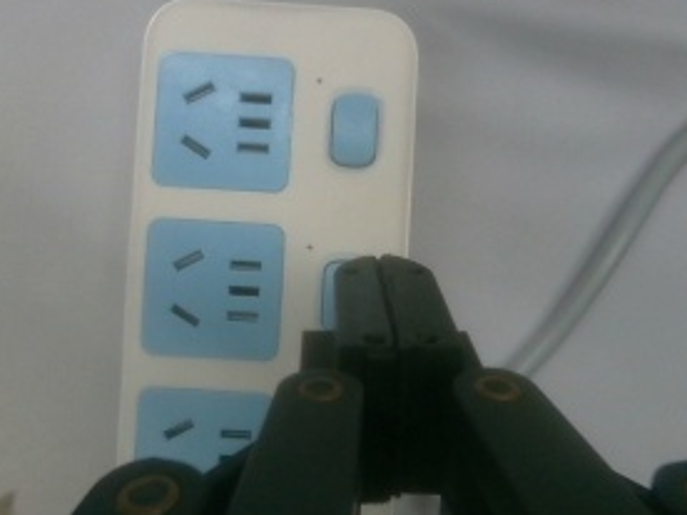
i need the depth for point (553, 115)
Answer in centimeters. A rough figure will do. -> 17 centimeters.
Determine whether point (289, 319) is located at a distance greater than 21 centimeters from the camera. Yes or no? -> No.
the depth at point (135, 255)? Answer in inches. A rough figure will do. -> 5 inches.
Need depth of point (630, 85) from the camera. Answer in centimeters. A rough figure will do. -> 17 centimeters.
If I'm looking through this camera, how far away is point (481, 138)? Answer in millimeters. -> 169 millimeters.
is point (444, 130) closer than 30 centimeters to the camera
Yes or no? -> Yes.
